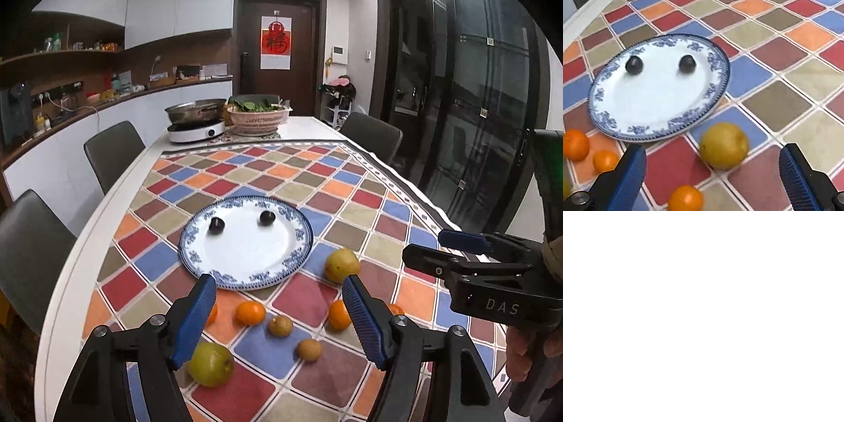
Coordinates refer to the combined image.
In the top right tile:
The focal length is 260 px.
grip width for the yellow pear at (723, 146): 5 centimetres
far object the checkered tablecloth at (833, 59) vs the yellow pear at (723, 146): The checkered tablecloth
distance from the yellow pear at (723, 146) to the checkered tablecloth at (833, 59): 24 centimetres
